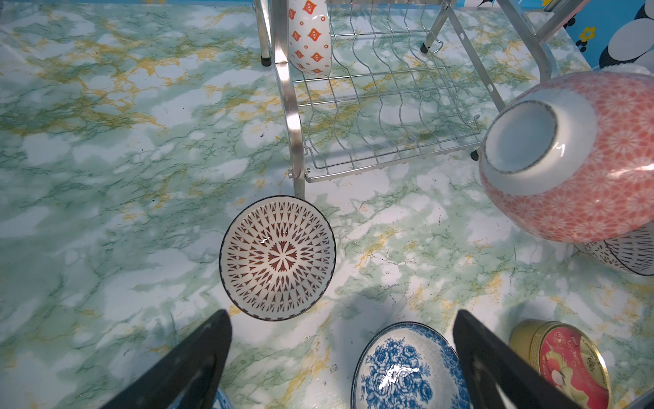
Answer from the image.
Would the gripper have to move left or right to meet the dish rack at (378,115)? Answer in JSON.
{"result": "right"}
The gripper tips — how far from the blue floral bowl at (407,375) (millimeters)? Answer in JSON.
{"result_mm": 235}
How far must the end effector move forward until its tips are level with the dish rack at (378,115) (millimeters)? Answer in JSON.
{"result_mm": 340}
